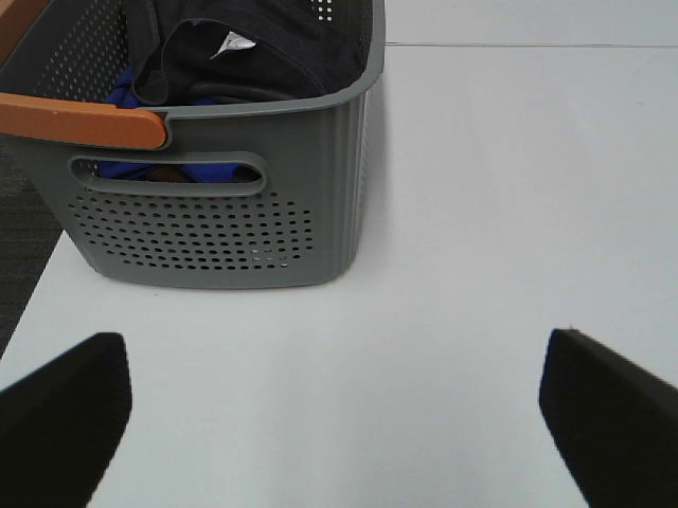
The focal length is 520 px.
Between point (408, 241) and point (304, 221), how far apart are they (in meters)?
0.13

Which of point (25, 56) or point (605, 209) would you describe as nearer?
point (25, 56)

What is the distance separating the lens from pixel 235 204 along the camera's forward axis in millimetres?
348

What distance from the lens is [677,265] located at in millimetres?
444

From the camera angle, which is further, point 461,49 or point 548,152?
point 461,49

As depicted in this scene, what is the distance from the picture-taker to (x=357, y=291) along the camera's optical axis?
432 mm

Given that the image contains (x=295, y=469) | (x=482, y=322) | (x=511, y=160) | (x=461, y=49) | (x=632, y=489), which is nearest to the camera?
(x=632, y=489)

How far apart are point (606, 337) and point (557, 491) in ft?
0.42

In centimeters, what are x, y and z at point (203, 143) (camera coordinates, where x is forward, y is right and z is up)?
(30.5, -7.8, 5.1)

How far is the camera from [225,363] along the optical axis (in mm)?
391

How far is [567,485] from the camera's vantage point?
33.2cm

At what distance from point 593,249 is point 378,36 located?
0.27 meters

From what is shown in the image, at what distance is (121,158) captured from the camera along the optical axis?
0.31m

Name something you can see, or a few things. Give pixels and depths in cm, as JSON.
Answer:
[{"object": "blue cloth", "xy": [128, 90], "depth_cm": 50.8}, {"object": "orange bar", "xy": [79, 120], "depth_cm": 28.9}, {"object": "towel", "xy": [253, 54], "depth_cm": 45.8}, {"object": "grey perforated basket", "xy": [221, 211], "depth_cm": 35.3}]

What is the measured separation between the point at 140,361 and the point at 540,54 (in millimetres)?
583

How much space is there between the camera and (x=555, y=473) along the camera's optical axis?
1.107ft

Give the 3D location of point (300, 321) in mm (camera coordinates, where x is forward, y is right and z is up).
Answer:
(414, -29, -72)

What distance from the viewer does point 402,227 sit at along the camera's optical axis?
47.9 centimetres
